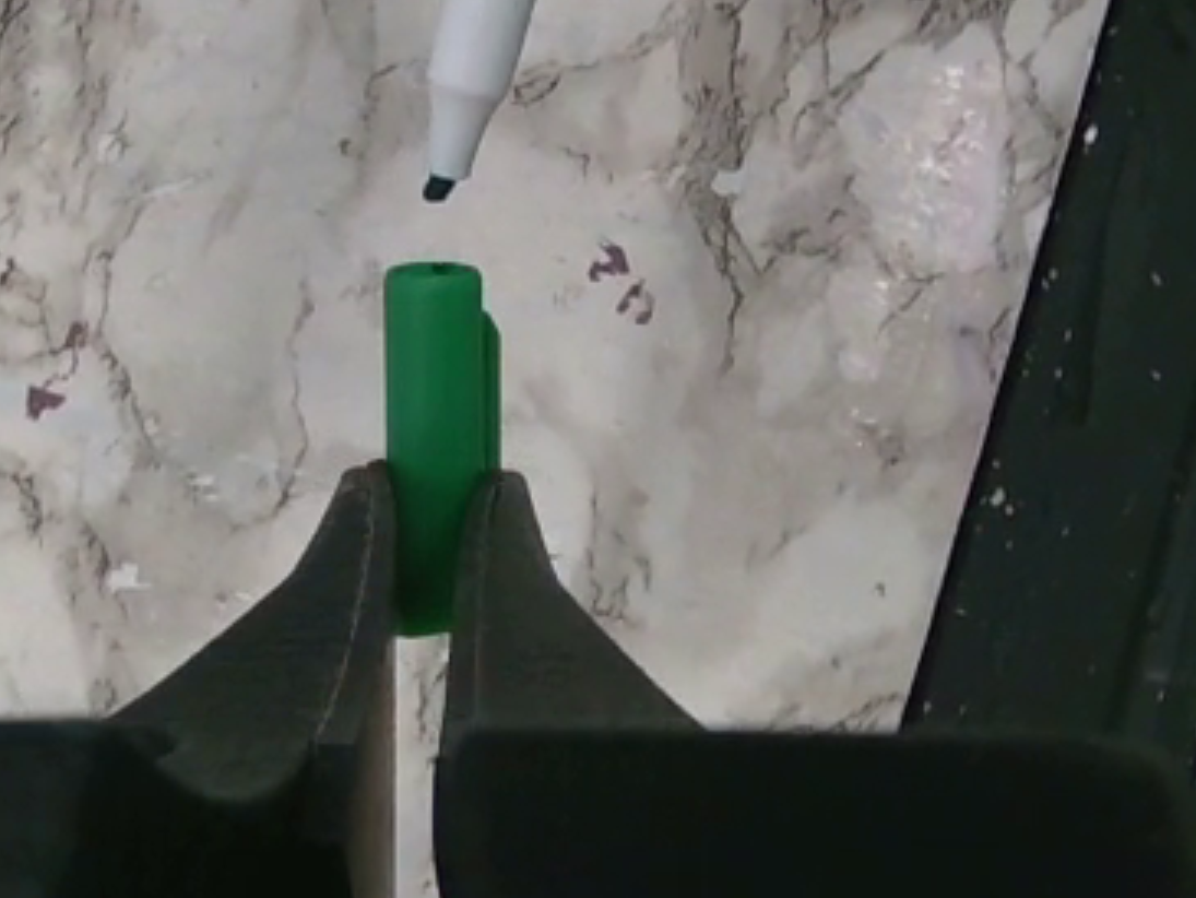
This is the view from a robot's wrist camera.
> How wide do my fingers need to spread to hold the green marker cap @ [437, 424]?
1.2 cm
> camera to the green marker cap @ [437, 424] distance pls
14.0 cm
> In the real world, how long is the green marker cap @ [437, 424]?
4.0 cm
